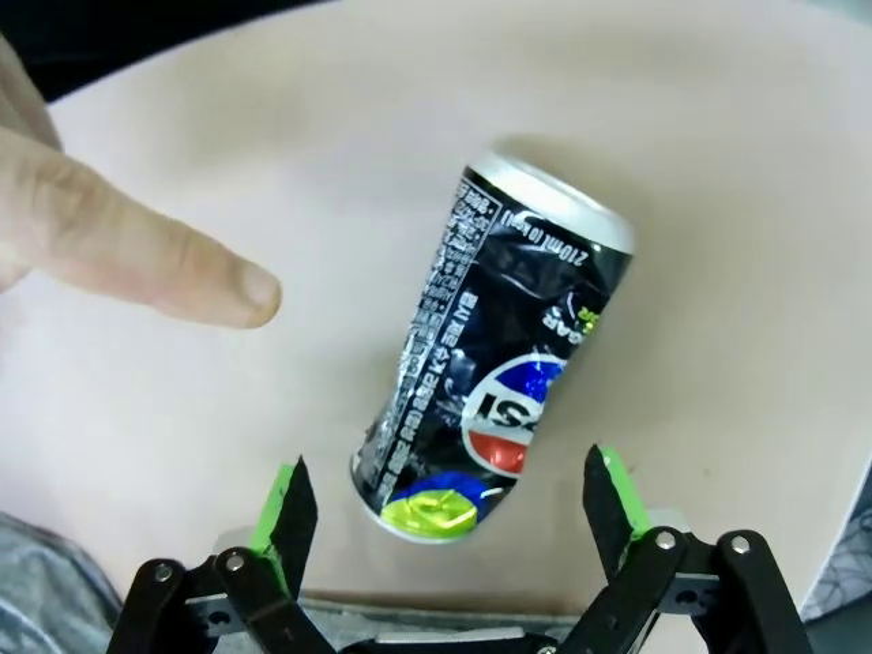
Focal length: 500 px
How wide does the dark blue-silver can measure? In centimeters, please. approximately 4.2 centimetres
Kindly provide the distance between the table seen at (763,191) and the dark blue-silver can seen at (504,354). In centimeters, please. approximately 10.8 centimetres
